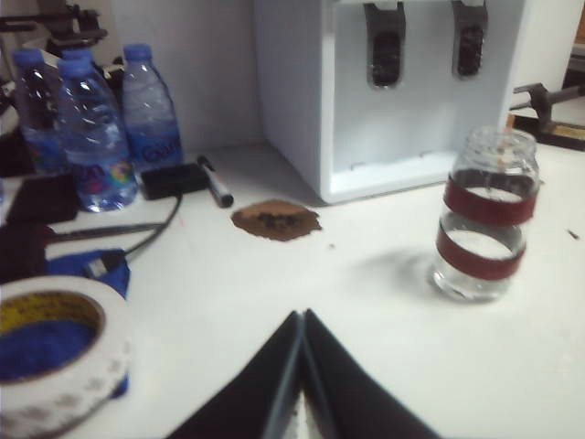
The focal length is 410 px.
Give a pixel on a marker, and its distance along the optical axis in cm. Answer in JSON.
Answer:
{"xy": [215, 180], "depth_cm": 53.4}

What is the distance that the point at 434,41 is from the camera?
0.464 meters

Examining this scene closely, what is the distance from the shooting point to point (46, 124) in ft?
1.750

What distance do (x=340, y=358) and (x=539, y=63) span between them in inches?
34.40

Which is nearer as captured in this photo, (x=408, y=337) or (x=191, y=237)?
(x=408, y=337)

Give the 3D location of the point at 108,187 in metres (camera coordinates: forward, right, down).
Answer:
(0.487, -0.224, -0.039)

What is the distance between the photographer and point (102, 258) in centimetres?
36.4

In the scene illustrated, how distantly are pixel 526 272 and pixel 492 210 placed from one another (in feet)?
0.422

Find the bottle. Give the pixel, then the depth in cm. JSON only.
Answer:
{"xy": [484, 215], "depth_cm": 29.4}

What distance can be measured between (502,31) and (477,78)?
56 mm

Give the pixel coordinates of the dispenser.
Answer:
(384, 92)

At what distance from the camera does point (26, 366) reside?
0.272 metres

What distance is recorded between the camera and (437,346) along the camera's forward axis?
316mm

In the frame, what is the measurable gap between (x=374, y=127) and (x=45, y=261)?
37.7cm

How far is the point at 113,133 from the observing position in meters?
0.480

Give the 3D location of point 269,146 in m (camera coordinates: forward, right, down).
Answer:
(0.652, -0.049, -0.116)

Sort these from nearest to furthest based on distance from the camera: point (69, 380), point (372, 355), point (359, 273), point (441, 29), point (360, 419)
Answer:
1. point (360, 419)
2. point (69, 380)
3. point (372, 355)
4. point (359, 273)
5. point (441, 29)

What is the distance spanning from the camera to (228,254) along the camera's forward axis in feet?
1.381

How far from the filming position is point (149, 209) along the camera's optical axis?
50.2cm

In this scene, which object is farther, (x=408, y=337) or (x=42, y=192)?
(x=42, y=192)
